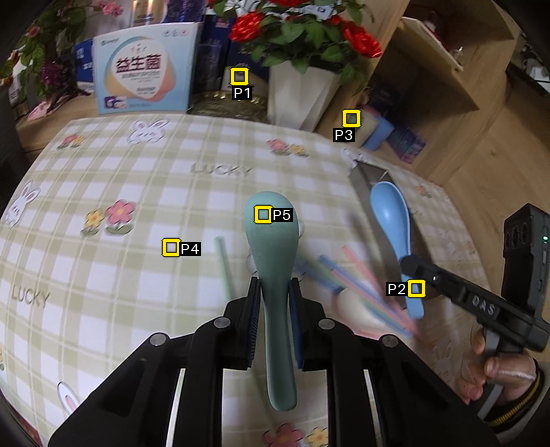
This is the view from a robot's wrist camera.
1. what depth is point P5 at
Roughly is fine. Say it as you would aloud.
one hundred thirty-two millimetres
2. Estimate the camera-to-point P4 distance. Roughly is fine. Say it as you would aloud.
two hundred seventeen millimetres
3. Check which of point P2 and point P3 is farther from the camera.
point P3
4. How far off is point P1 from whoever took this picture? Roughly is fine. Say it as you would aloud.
five hundred thirty-one millimetres
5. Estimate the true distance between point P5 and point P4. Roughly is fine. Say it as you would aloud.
one hundred forty millimetres
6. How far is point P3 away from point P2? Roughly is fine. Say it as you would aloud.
four hundred twenty-four millimetres
